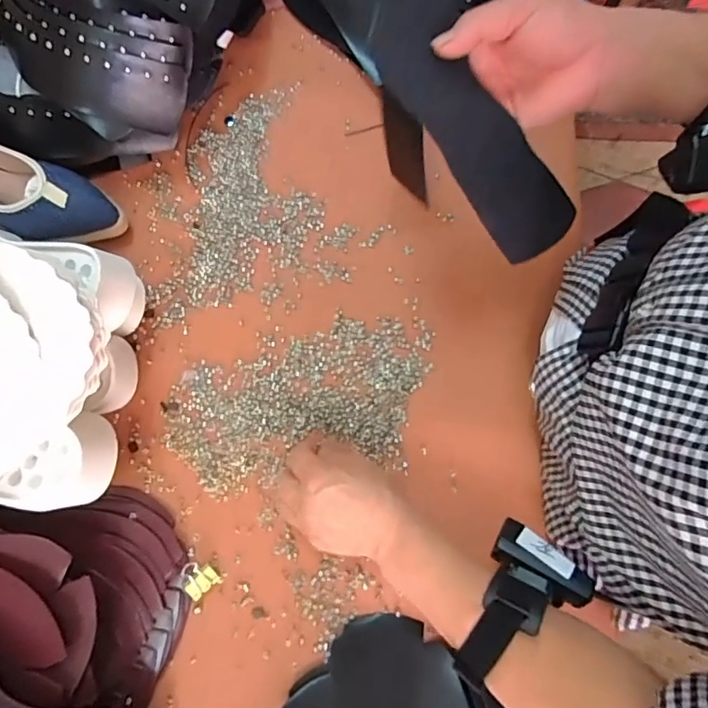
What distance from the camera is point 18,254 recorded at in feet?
1.133

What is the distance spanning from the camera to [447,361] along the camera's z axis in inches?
19.19

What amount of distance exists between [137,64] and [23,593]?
454mm

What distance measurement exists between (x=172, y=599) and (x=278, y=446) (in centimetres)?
15.1

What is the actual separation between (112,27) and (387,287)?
0.347m

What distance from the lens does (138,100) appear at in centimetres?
44.5

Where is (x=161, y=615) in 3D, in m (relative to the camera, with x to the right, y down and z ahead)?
(-0.162, 0.214, 0.441)

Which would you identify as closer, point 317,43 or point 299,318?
point 299,318

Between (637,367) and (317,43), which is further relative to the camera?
(317,43)

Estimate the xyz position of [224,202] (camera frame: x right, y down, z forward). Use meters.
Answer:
(-0.140, -0.167, 0.518)

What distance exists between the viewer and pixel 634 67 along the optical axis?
0.947 feet

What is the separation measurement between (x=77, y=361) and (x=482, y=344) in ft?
1.151

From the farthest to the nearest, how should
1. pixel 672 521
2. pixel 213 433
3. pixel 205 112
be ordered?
pixel 205 112 > pixel 213 433 > pixel 672 521

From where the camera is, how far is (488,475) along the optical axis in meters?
0.467

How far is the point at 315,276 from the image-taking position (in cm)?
50.4

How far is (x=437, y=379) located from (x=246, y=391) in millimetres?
183

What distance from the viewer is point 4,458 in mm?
385

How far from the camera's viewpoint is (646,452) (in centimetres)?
25.8

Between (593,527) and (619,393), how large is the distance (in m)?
0.120

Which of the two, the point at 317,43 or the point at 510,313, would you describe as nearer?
the point at 510,313

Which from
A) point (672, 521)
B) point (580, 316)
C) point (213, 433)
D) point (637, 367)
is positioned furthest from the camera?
point (213, 433)

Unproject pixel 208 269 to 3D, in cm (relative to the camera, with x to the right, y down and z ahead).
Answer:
(-15.1, -9.1, 50.5)

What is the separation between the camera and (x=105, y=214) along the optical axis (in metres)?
0.476
